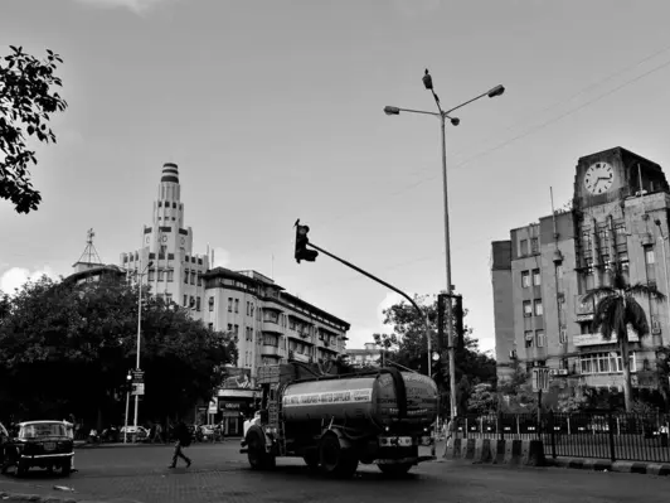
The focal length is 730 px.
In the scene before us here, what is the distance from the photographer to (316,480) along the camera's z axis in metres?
17.4

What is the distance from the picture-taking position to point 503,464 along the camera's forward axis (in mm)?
22095

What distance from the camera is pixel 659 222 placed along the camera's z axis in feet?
194

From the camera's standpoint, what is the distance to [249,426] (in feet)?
74.7

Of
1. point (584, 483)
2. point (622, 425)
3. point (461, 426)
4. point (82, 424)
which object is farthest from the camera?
point (82, 424)

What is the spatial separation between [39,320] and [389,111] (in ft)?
102

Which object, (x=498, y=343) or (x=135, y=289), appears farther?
(x=498, y=343)

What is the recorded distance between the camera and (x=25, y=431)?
2117cm

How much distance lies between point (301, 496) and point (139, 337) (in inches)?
1405

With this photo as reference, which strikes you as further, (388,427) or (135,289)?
(135,289)

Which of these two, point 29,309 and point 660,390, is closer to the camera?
point 29,309

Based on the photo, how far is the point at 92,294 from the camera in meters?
50.5

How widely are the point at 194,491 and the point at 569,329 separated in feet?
196

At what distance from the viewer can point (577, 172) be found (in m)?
72.1

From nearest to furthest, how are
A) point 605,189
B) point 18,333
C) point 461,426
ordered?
point 461,426 < point 18,333 < point 605,189

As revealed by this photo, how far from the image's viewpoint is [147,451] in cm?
3596

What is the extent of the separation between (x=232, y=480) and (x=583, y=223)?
59312 millimetres

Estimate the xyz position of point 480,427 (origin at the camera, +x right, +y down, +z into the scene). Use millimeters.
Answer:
(6026, 7302, 30238)

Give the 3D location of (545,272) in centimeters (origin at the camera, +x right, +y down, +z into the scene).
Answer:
(2103, 213, 7268)

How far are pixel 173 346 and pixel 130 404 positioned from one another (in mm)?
9812

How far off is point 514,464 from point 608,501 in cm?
948

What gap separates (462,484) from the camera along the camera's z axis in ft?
52.2

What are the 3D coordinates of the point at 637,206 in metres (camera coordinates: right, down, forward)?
(27.43, -4.11, 65.89)
